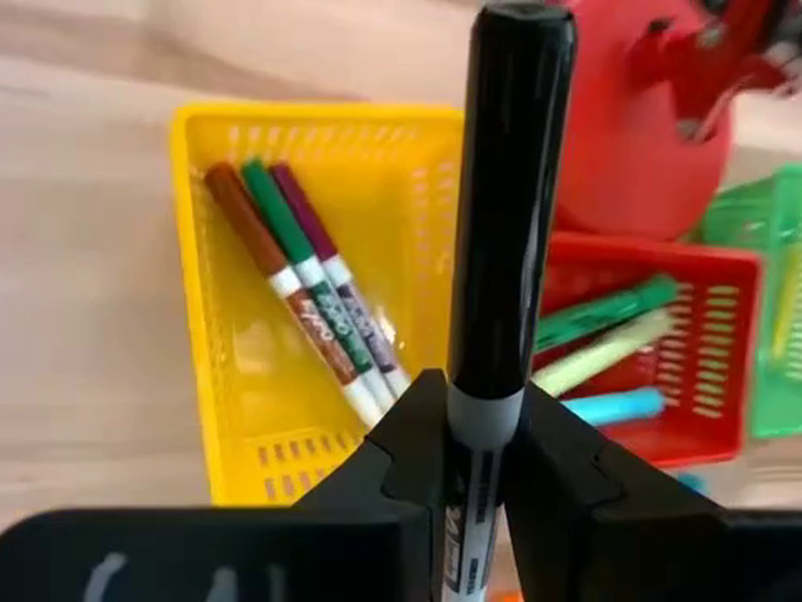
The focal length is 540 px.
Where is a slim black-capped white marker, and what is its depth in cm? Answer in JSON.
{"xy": [522, 51], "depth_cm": 5.5}
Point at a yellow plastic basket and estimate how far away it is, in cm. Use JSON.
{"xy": [370, 153], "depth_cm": 23.8}
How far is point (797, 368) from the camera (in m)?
0.370
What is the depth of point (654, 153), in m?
0.289
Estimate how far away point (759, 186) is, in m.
0.299
